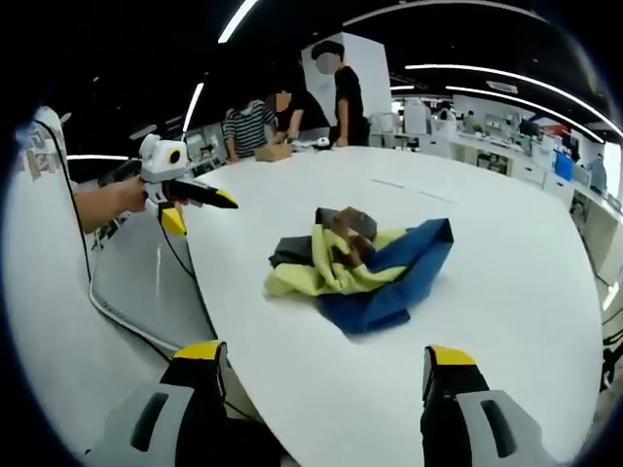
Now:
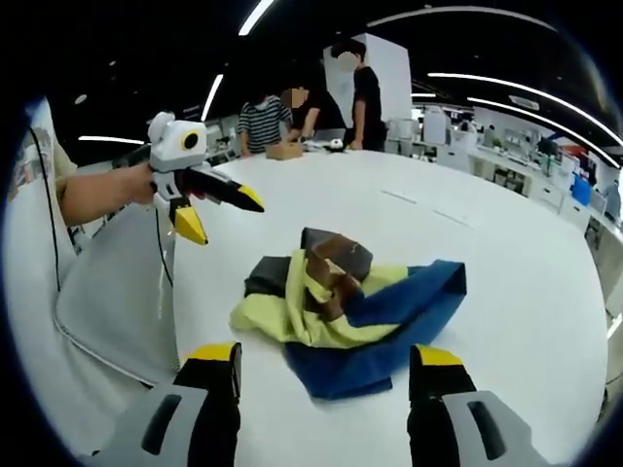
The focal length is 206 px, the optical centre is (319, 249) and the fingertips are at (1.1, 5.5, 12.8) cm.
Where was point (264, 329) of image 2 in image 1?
[298, 288]
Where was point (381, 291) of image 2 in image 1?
[388, 245]
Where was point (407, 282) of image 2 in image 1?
[406, 236]
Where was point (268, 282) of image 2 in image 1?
[293, 254]
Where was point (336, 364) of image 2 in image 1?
[362, 304]
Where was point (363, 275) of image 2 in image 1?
[372, 235]
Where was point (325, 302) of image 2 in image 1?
[349, 253]
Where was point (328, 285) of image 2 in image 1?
[348, 243]
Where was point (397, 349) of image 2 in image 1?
[408, 285]
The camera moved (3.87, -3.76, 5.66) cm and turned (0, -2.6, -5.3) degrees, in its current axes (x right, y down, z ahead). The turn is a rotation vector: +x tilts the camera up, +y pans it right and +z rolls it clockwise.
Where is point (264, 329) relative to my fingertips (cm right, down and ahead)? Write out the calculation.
In image 1: (298, 288)
Lens distortion: too large to triangulate
Depth ≈ 20.4 cm
Right of the camera ≈ -5.9 cm
Down from the camera ≈ 8.6 cm
From the fingertips = (right, down, depth) - fingertips = (-5.9, 8.6, 20.4) - (1.1, 5.5, 12.8) = (-7.0, 3.1, 7.6) cm
Between the fingers? no
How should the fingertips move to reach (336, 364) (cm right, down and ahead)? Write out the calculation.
In image 1: (362, 304)
Lens distortion: too large to triangulate
Depth ≈ 16.6 cm
Right of the camera ≈ 1.5 cm
Down from the camera ≈ 10.4 cm
From the fingertips = (right, down, depth) - fingertips = (1.5, 10.4, 16.6) - (1.1, 5.5, 12.8) = (0.4, 4.9, 3.8) cm
Between the fingers? no
